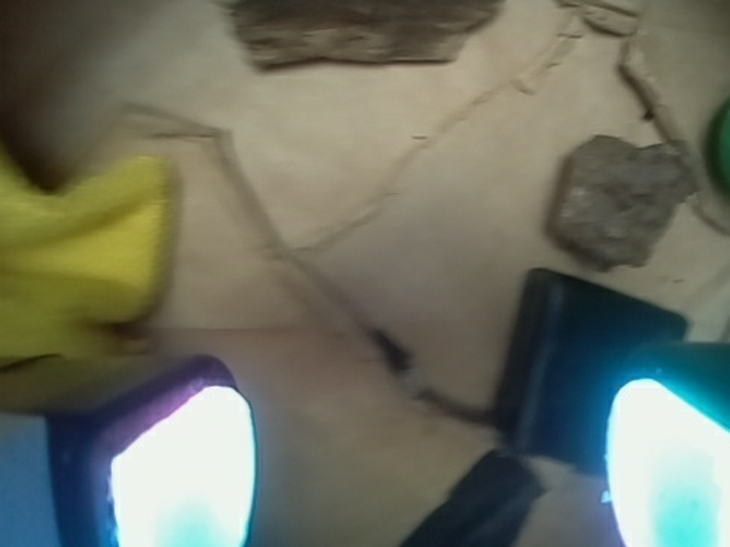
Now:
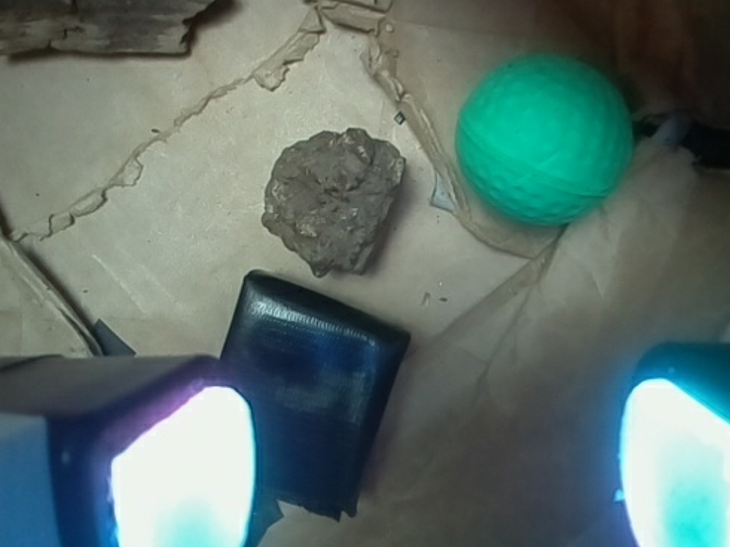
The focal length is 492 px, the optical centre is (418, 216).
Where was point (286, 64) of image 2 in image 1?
[546, 68]
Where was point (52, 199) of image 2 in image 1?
[325, 213]
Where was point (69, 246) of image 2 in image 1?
[343, 258]
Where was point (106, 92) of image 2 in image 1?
[370, 101]
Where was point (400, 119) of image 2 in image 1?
[647, 119]
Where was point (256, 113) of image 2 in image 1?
[518, 117]
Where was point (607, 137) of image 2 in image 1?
out of view
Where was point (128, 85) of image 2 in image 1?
[392, 93]
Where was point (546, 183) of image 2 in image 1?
out of view
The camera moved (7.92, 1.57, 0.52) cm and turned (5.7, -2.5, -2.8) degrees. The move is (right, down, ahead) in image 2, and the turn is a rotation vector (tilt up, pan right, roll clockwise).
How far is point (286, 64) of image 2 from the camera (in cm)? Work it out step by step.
Same point in image 1: (546, 68)
Lens distortion: small
Corrected for the turn = (546, 68) rotated by (-5.7, 2.5, 2.8) degrees = (572, 125)
Shift in x = 572 - 286 = 286 px
Pixels from centre = 572 - 418 = 154 px
Depth = (focal length · move right - pixels from centre · move ahead) / shift = (492 · 7.92 - 154 · 0.52) / 286 = (3896.64 - 80.08) / 286 = 3816.56 / 286 = 13.3 cm
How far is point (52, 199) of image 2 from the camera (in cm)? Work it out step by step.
Same point in image 1: (325, 213)
Lens distortion: too large to triangulate
Depth ≈ 12.7 cm
